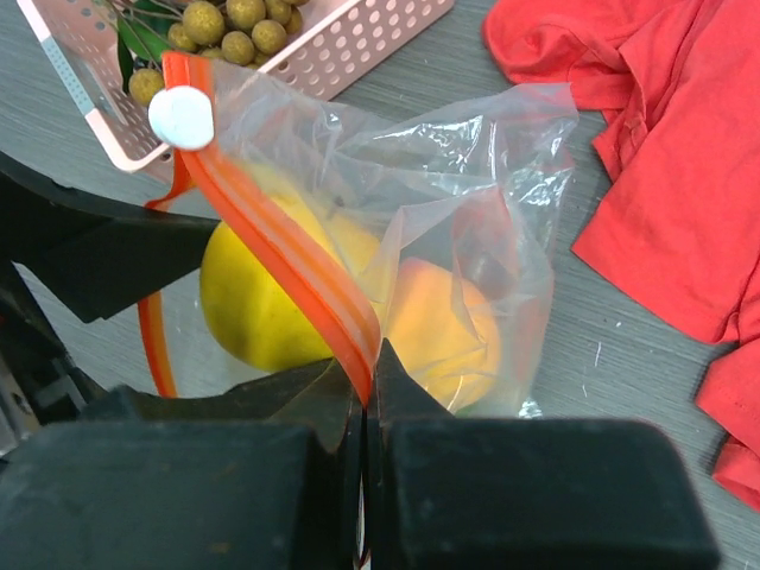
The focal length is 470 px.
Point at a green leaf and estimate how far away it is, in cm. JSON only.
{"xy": [125, 58], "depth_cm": 33.8}
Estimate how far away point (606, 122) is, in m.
0.34
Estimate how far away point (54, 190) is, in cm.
15.6
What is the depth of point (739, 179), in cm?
29.9
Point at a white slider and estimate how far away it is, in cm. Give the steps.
Position in the image: (181, 113)
Opposite edges: (149, 118), (213, 118)
Span in the image = 213 - 149 = 64 px
Real span: about 1.6 cm
Distance from the camera = focal length * real span / span in the image = 470 * 1.6 / 64 = 11.8 cm
